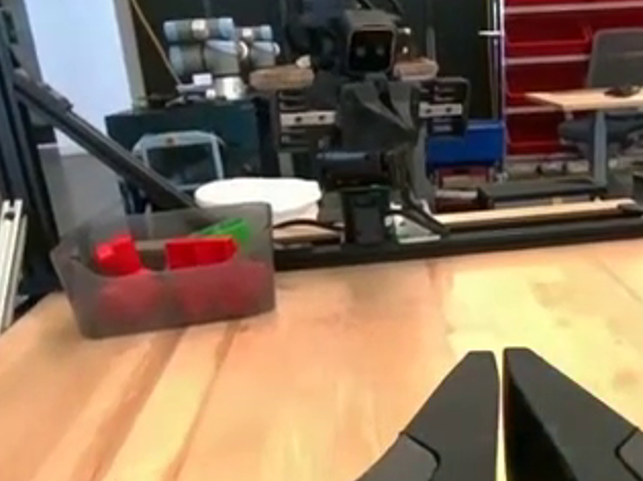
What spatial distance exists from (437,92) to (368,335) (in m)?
0.23

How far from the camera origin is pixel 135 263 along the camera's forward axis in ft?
2.33

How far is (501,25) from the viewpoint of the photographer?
14.747ft

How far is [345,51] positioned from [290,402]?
0.31 meters

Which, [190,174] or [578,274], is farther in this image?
[190,174]

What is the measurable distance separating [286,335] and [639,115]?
3.79 m

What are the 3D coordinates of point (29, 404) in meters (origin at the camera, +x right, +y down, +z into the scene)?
(-0.216, 0.124, 0.533)

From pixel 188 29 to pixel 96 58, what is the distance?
241.2 cm

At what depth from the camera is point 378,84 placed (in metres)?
0.59

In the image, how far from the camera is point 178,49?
3043mm

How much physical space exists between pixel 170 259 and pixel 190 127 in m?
2.39

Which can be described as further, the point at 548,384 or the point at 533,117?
the point at 533,117

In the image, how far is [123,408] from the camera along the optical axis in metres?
0.51

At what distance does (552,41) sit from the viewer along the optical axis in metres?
4.53

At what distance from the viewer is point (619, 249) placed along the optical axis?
2.361ft

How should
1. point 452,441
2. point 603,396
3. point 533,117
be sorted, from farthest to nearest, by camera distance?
point 533,117, point 603,396, point 452,441

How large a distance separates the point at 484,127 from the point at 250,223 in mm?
3725

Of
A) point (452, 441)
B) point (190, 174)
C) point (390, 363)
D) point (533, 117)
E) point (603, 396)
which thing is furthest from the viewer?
point (533, 117)

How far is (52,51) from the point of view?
5.16 meters

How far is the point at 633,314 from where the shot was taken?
54.7cm

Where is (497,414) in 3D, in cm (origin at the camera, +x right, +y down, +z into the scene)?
(2.2, 2.1, 7.8)

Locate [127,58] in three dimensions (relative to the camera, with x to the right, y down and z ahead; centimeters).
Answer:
(-136.0, -131.0, 509.2)

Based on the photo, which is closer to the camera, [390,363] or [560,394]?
[560,394]
